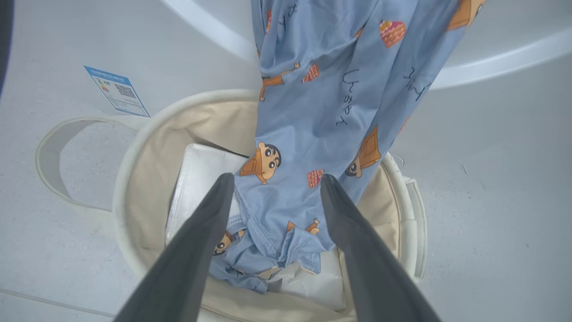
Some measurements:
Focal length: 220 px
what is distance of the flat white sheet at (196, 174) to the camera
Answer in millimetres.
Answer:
~313 millimetres.
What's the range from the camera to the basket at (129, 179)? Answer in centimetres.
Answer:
~21.3 centimetres.
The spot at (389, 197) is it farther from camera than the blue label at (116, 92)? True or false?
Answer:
False.
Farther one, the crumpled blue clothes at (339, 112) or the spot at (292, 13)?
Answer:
The crumpled blue clothes at (339, 112).
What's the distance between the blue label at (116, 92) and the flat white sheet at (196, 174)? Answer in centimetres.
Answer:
~21.3 centimetres.
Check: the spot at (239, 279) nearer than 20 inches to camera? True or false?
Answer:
True.
